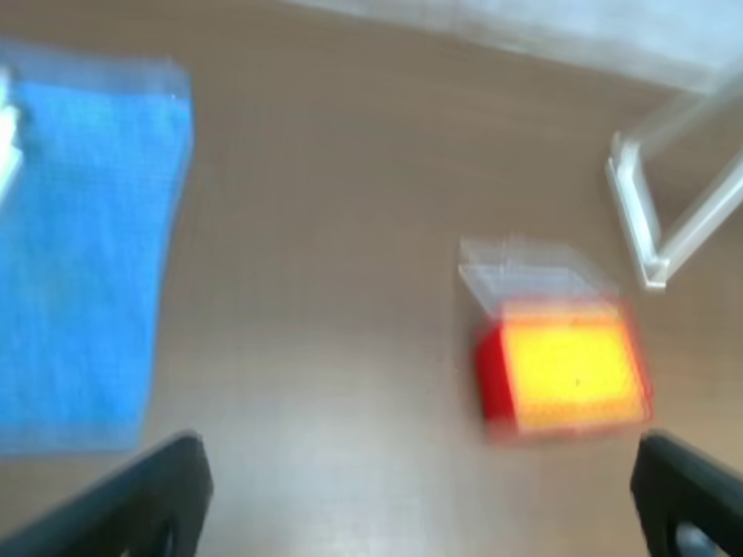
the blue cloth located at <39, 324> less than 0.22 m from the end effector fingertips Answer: no
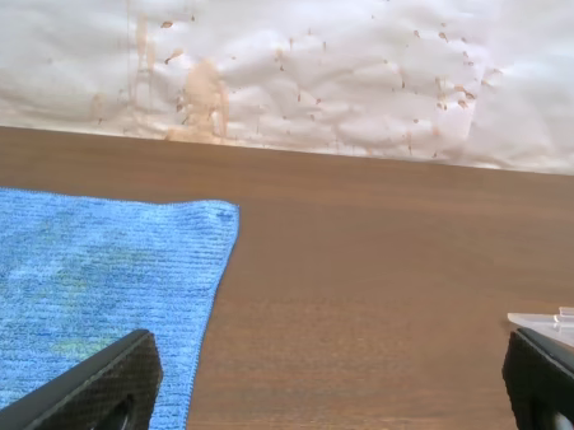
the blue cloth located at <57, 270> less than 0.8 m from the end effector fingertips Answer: yes
